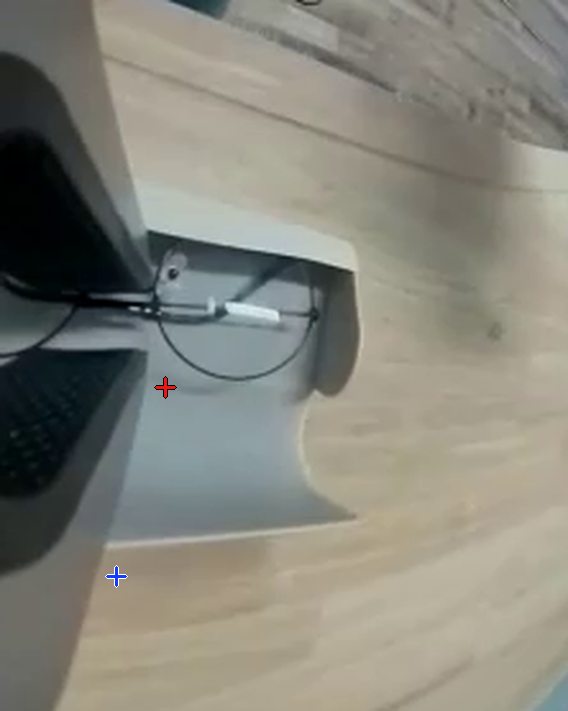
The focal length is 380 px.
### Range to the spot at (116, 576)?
0.145m

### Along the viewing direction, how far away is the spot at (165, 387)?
0.141m

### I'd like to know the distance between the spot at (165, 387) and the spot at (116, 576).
0.084m

